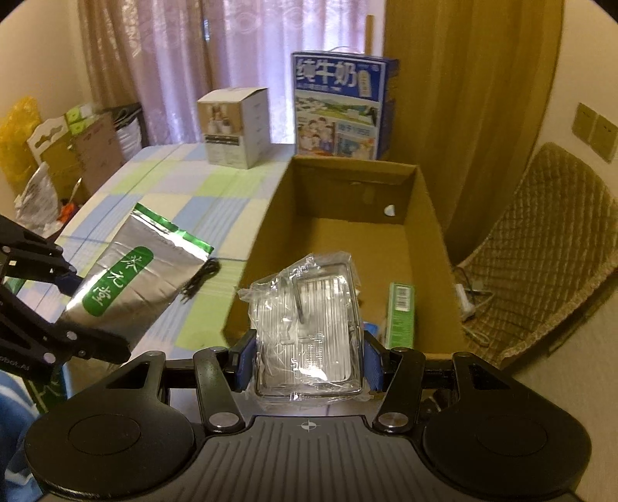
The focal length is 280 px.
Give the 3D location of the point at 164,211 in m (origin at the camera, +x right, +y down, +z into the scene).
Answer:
(-0.316, -0.124, 0.575)

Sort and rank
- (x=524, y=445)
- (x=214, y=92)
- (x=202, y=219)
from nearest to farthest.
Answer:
(x=524, y=445) → (x=202, y=219) → (x=214, y=92)

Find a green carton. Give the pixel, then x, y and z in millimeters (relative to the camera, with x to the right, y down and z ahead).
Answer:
[401, 313], at (111, 54, 328)

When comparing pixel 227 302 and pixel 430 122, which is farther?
pixel 430 122

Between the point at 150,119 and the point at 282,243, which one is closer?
the point at 282,243

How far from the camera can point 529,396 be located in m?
0.06

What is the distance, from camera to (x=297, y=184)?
0.49 metres

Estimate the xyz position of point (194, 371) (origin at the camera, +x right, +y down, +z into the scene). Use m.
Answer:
(-0.036, 0.033, 0.082)

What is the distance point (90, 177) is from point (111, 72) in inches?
36.29

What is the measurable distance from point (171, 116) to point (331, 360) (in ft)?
6.13

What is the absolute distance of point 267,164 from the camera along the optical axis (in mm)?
692

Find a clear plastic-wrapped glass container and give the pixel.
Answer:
[309, 324]

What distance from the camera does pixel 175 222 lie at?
54.9 centimetres

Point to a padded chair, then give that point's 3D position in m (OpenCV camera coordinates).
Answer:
(541, 247), at (0.566, -0.049, 0.532)

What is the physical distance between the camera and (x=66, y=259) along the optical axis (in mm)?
483

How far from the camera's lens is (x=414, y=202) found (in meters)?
0.44

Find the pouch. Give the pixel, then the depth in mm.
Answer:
[131, 285], 169 mm

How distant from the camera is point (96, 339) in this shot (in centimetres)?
14.1

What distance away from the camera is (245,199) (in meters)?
0.59

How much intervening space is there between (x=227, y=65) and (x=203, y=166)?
990mm

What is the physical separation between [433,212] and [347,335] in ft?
0.91
